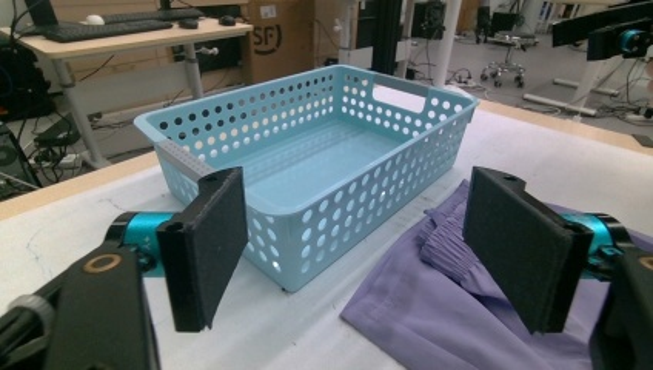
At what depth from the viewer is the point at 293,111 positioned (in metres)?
0.443

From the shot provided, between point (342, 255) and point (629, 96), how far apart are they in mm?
3294

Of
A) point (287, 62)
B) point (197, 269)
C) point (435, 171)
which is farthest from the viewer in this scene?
point (287, 62)

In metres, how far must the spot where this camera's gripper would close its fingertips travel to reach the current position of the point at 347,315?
0.150

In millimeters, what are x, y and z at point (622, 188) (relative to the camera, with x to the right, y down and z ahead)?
(340, 4, 380)

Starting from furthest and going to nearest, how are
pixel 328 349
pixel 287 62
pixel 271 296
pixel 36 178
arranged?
pixel 287 62 > pixel 36 178 > pixel 271 296 > pixel 328 349

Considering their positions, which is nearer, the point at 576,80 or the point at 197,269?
the point at 197,269

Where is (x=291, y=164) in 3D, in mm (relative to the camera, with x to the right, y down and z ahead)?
(-42, -25, 406)

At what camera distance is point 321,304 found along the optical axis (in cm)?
24.1

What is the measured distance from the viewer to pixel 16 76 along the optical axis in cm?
203.1

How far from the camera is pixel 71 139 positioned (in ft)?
5.921

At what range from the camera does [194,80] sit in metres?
1.769

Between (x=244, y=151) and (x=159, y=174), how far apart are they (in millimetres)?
98

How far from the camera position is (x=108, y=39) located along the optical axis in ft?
3.924

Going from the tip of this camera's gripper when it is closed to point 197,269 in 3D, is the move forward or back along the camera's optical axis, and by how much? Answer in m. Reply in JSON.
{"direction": "back", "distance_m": 0.040}

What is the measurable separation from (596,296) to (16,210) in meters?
0.507

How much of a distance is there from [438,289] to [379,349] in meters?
0.057

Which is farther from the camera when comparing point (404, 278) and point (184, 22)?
point (184, 22)

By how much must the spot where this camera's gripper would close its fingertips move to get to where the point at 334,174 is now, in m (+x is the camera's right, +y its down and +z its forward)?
(0.000, -0.014, 0.278)

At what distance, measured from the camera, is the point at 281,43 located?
2.495 m

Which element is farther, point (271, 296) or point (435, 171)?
point (435, 171)

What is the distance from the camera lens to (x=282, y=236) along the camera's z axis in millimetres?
209

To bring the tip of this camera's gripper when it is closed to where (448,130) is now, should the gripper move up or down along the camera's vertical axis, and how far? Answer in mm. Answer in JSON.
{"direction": "up", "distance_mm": 57}

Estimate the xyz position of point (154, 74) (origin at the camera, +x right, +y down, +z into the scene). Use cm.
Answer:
(-86.8, -55.7, 167.8)

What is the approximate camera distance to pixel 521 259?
8.0cm

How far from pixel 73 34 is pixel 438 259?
1.439 m

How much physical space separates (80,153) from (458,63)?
3.154m
